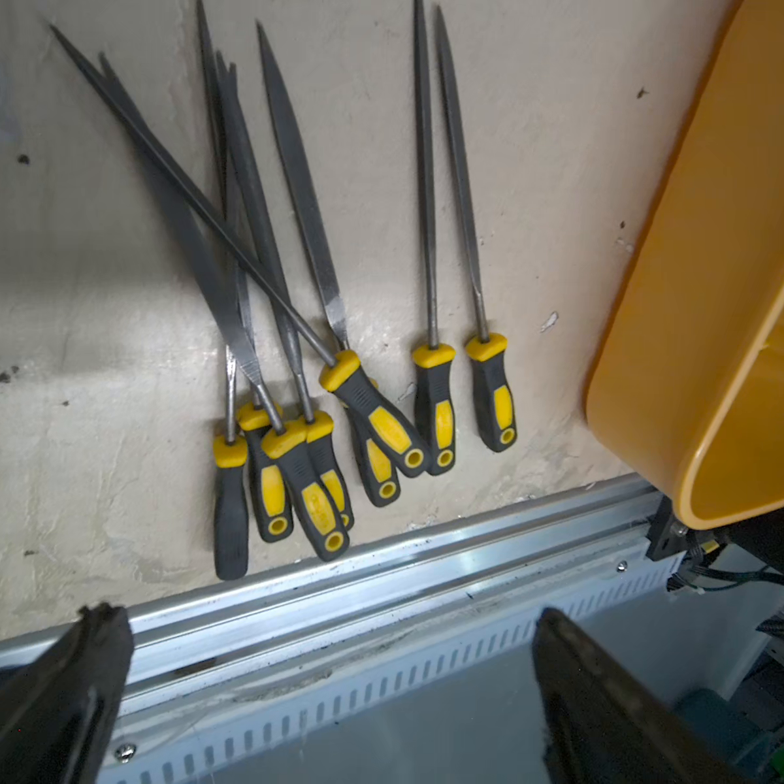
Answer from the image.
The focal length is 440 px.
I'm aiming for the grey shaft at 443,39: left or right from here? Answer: right
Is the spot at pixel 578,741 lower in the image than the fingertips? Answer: yes
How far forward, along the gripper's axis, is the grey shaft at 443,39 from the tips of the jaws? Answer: 4.3in
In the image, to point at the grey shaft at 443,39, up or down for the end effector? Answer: up
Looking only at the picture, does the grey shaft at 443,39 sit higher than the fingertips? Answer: yes
